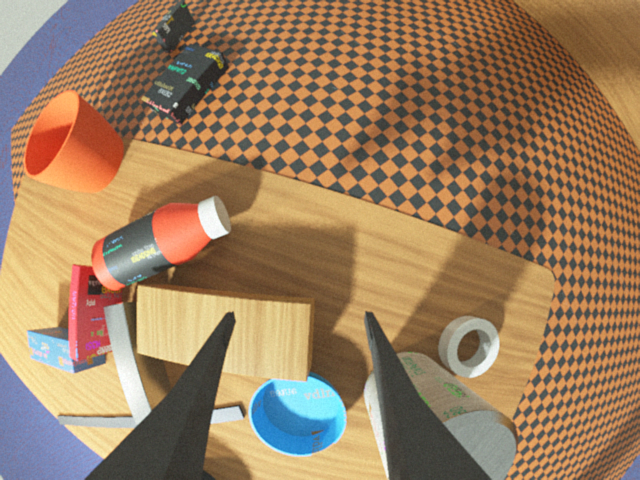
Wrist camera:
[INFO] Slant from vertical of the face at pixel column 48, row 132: 2 degrees
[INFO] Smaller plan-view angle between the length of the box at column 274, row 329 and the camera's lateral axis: 3 degrees
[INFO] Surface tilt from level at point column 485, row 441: 0 degrees
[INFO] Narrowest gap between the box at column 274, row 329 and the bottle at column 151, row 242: 0.3 inches
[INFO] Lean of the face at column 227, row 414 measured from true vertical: 89 degrees
